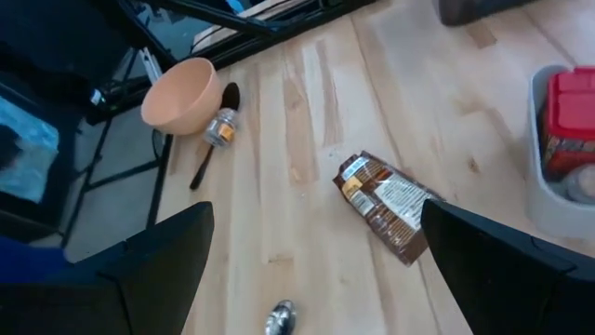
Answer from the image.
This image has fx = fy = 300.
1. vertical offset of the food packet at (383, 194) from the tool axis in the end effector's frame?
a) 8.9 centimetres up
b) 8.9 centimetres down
b)
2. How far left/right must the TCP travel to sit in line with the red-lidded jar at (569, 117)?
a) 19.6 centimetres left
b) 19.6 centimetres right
b)
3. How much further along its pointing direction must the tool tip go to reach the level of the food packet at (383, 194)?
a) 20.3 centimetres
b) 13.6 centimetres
a)
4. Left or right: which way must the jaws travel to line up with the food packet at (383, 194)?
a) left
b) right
b)
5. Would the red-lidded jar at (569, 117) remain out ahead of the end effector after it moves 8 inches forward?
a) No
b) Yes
a)
